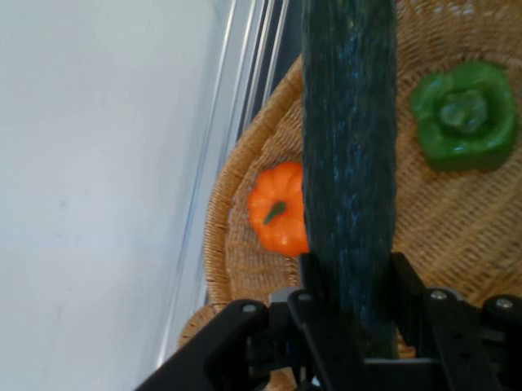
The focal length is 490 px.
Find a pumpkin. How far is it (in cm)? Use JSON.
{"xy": [278, 219], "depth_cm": 42.6}
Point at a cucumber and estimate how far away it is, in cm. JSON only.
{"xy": [348, 155], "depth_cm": 15.2}
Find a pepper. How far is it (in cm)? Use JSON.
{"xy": [463, 116], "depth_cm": 33.4}
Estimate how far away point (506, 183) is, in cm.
38.3
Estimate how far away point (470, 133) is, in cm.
33.0
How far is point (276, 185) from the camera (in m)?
0.436
